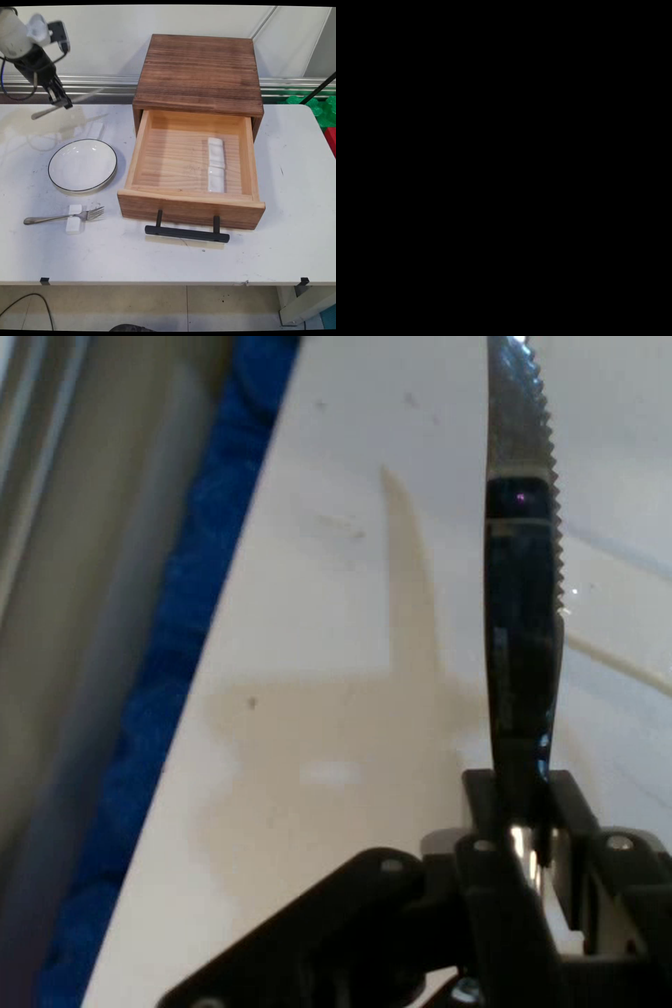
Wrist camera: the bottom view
Estimate how far from the lens the knife located at [522, 587] is. In centimeters, please. Answer: 15.5 cm
distance the spot at pixel [514, 761] and the knife located at [522, 587]
In centimeters, please. Answer: 3.6 cm
In the actual world, the spot at pixel [222, 679] is how far from the spot at pixel [286, 968], in centimeters? Answer: 22.7 cm
What's the z-distance of the spot at pixel [286, 968] from the camera, in centimeters? Answer: 10.8 cm
